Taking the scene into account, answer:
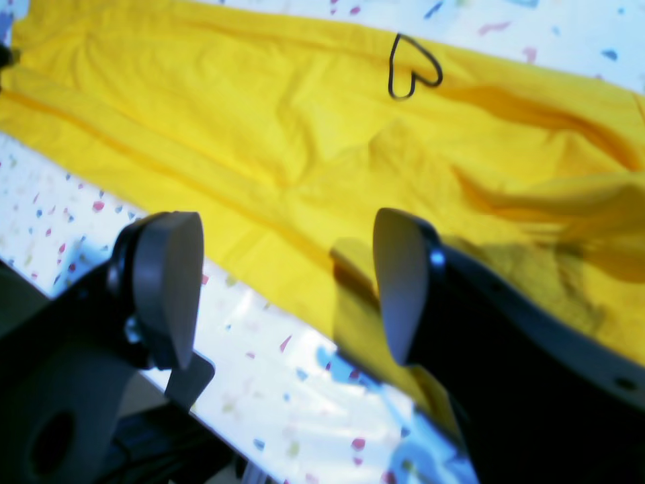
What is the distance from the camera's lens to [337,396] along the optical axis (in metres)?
0.244

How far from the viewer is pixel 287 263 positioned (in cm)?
27.3

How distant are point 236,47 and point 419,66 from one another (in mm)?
163

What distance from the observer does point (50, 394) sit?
5.7 cm

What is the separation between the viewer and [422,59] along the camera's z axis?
283mm

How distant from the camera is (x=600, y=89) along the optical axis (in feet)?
0.824

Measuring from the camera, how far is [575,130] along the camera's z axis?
0.249 meters

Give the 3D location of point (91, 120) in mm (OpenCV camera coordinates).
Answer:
(-230, -121, 343)

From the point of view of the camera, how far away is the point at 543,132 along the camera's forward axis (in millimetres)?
255

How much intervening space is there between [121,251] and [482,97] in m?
0.267

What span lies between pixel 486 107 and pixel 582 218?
0.318ft

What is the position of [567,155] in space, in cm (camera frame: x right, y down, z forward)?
(15.1, -5.4, 24.5)

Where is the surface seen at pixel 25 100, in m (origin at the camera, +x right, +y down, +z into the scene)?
(-0.332, -0.158, 0.376)

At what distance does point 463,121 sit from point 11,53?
0.477m

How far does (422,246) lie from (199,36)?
13.92 inches

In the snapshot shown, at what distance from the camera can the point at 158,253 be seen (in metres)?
0.076

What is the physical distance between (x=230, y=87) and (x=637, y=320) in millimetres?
326

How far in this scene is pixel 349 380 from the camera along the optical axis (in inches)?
9.62
